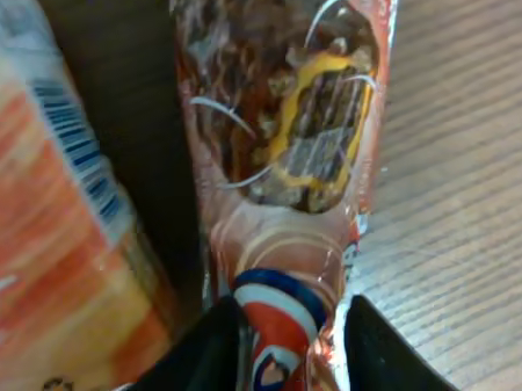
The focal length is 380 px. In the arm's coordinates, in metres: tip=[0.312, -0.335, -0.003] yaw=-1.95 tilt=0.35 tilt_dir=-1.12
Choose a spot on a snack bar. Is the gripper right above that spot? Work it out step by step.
Snack bar: at (297, 147)
Going straight down, the gripper lands at: (284, 315)
Offset right in the picture ≈ -0.001 m
Offset up in the picture ≈ 0.044 m
Picture right, in the arm's axes = (cos(yaw), sin(yaw)) = (cos(-1.95), sin(-1.95)) = (-0.370, -0.929)
Picture up, in the arm's axes = (-sin(yaw), cos(yaw)) = (0.929, -0.370)
Move = offset right * picture right + offset up * picture up = -0.001 * (-0.370, -0.929) + 0.044 * (0.929, -0.370) = (0.041, -0.015) m
New position = tip + move = (0.312, -0.335) + (0.041, -0.015) = (0.353, -0.350) m
Distance to move = sqrt(0.041^2 + (-0.015)^2) = 0.044 m
Lined up (within 0.02 m)? 0.044 >= 0.02, so no
